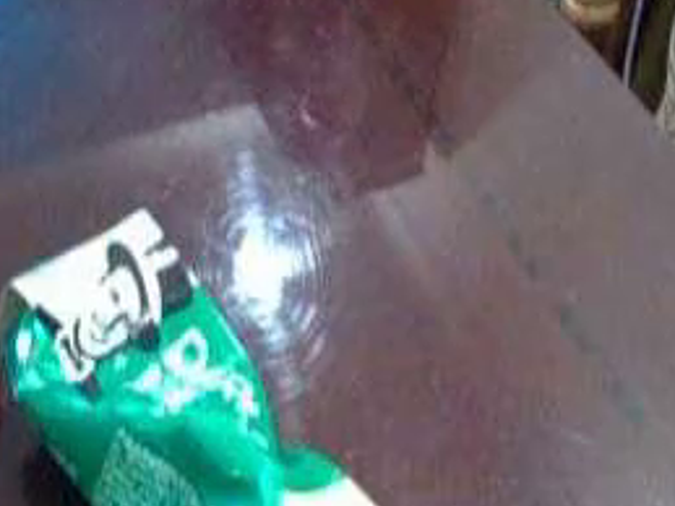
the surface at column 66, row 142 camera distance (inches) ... 14.3
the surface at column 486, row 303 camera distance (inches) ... 13.9
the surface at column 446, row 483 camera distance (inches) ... 11.7
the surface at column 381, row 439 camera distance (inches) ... 11.9
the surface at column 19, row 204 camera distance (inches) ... 13.3
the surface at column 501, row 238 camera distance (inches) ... 14.8
